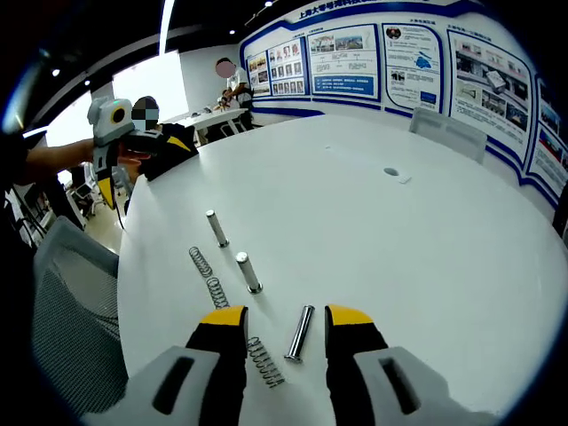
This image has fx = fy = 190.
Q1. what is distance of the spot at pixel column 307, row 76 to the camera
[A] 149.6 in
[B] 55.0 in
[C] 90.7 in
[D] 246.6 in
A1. [C] 90.7 in

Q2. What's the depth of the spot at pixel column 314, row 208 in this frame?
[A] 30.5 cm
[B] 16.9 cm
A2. [A] 30.5 cm

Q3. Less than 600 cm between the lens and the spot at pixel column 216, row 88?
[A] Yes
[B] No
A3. [A] Yes

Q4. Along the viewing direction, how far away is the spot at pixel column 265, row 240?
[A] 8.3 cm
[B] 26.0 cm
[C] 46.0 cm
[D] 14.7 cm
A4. [B] 26.0 cm

